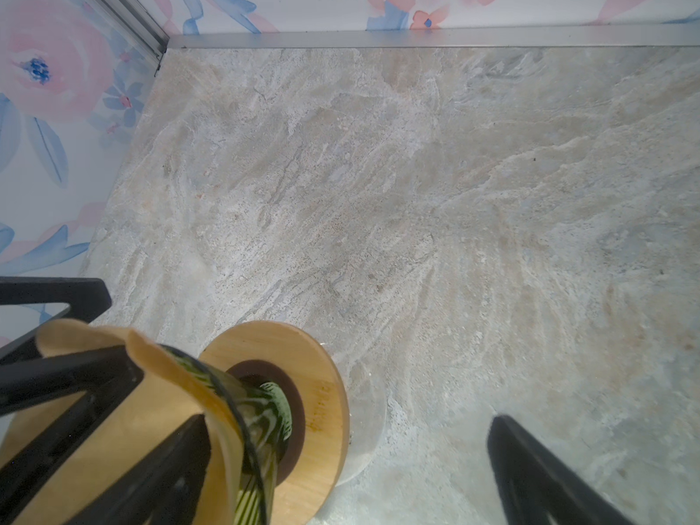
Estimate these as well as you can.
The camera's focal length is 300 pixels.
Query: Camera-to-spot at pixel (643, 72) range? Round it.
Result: 25 centimetres
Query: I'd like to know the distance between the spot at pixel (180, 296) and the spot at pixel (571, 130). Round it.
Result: 42 centimetres
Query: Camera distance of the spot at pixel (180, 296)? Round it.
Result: 34 centimetres
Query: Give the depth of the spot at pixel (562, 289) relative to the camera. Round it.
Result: 24 centimetres
